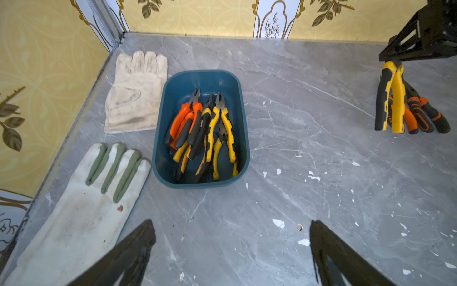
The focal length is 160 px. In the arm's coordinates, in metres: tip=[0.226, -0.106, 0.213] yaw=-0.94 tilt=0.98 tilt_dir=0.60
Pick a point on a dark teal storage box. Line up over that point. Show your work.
Dark teal storage box: at (173, 81)
Going straight down, the gripper lands at: (224, 232)
Error right in the picture ≈ -0.119 m
Error up in the picture ≈ 0.275 m
Picture right, in the arm's axes = (cos(yaw), sin(yaw)) = (cos(-0.94), sin(-0.94)) = (0.590, -0.808)
Picture up, in the arm's axes = (-sin(yaw), cos(yaw)) = (0.808, 0.590)
Move = error right × picture right + error up × picture up = -0.119 × (0.590, -0.808) + 0.275 × (0.808, 0.590) = (0.152, 0.258) m
Target = tip + move = (0.226, -0.106) + (0.152, 0.258) = (0.378, 0.152) m
Distance to move = √(0.152² + 0.258²) = 0.299 m
Lined up before moving (within 0.02 m)? 0.299 ≥ 0.02, so no
